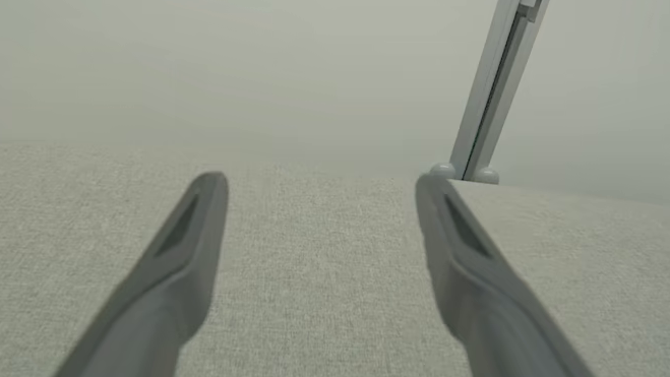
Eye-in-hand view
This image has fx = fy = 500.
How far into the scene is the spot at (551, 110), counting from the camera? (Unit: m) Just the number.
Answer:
0.723
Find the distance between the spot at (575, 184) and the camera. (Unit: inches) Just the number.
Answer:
30.9
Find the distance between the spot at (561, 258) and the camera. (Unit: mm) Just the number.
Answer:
360
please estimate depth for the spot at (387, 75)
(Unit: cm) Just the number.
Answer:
69.0
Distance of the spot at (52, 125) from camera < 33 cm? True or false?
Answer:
False.
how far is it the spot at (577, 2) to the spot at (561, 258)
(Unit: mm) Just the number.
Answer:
441
